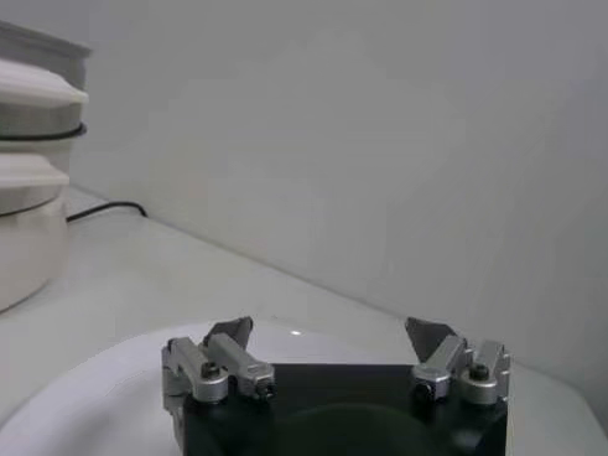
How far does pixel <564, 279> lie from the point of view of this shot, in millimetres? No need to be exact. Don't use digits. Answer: Four hundred fifty-seven millimetres
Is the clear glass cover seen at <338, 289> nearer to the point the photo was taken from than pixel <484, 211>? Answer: Clear glass cover not visible
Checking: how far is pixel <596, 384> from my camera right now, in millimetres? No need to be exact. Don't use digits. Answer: Four hundred sixty-nine millimetres
